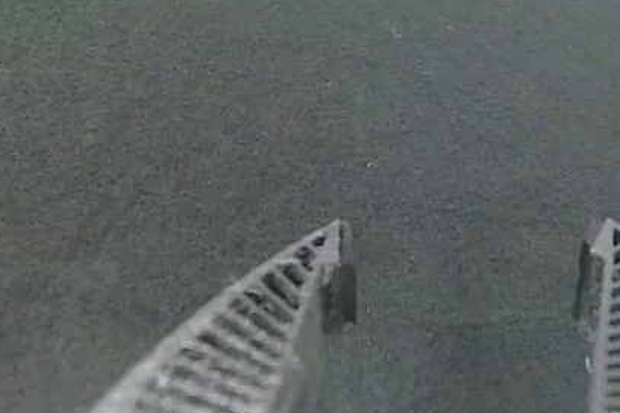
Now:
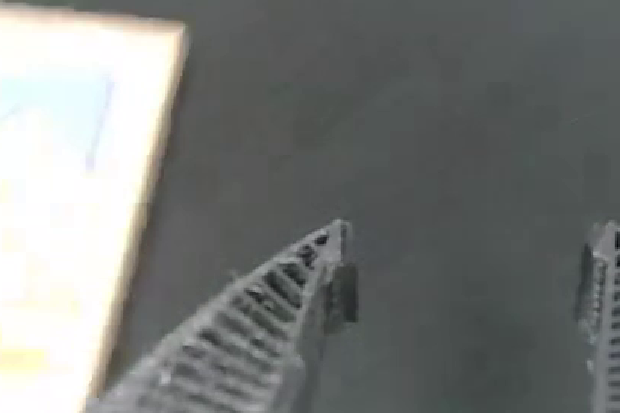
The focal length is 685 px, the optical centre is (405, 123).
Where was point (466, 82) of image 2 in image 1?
[246, 163]
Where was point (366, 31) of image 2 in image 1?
[139, 134]
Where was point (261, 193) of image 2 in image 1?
[39, 322]
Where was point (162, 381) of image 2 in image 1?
on the gripper
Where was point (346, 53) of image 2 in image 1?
[120, 160]
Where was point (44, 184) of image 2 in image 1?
out of view
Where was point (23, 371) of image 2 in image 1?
out of view
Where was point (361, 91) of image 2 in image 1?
[139, 194]
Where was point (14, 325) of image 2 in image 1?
out of view
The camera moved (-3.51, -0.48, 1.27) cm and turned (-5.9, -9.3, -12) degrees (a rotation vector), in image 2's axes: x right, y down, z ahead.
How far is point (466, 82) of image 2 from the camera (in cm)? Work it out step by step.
Same point in image 1: (246, 163)
Lens distortion: small
Without the rotation = (246, 163) rotated by (5.9, 9.3, 12) degrees = (362, 71)
Disparity in x = 362 − 466 = -104 px
Pixels from centre = 362 − 405 = -43 px
Depth = (focal length × move right − pixels from centre × move ahead) / disparity = (685 × (-3.51) − (-43) × 1.27) / (-104) = (-2404.35 − (-54.61)) / (-104) = -2349.74 / (-104) = 22.6 cm
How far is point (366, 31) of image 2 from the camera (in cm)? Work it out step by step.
Same point in image 1: (139, 134)
Lens distortion: small
Without the rotation = (139, 134) rotated by (5.9, 9.3, 12) degrees = (269, 23)
Disparity in x = 269 − 366 = -97 px
Pixels from centre = 269 − 405 = -136 px
Depth = (focal length × move right − pixels from centre × move ahead) / disparity = (685 × (-3.51) − (-136) × 1.27) / (-97) = (-2404.35 − (-172.72)) / (-97) = -2231.63 / (-97) = 23.0 cm
